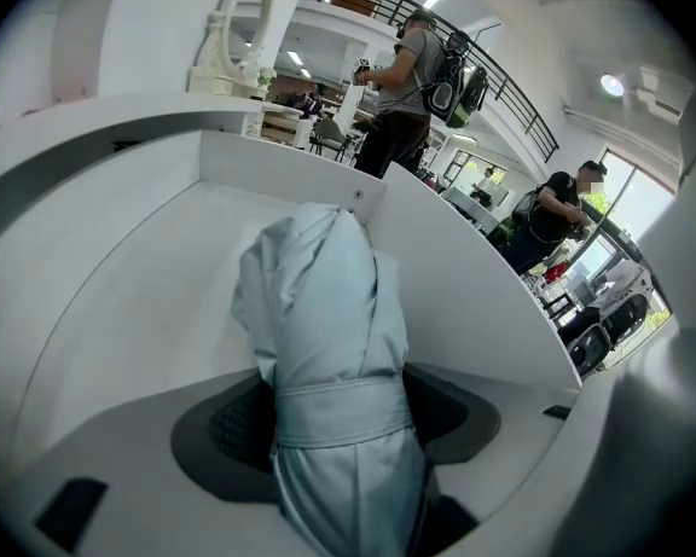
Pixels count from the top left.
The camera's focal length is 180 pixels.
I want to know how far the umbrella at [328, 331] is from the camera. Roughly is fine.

3 inches

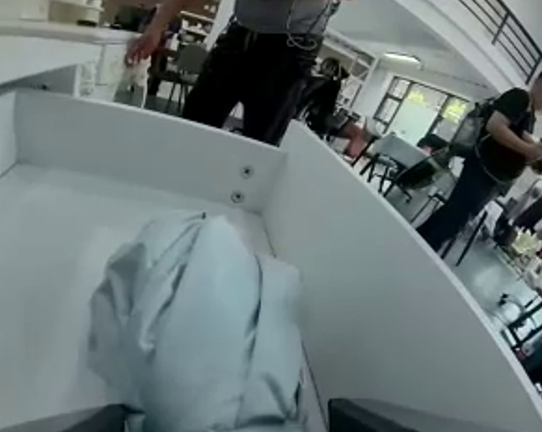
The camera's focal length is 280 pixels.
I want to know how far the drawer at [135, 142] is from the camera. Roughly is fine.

11 inches

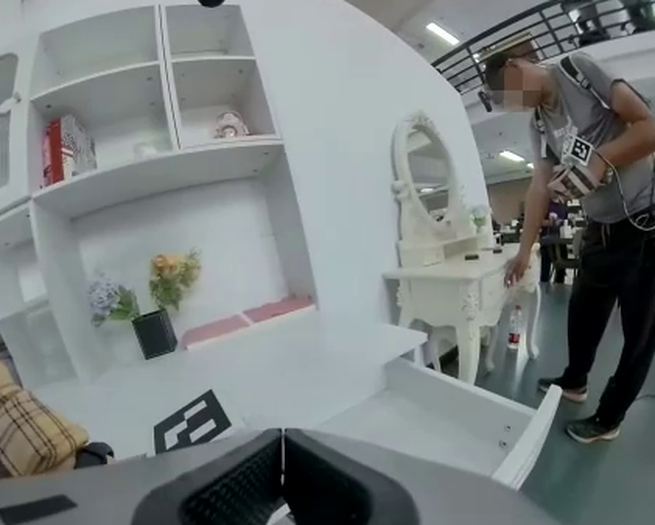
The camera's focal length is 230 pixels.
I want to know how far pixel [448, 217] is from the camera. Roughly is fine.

54 inches

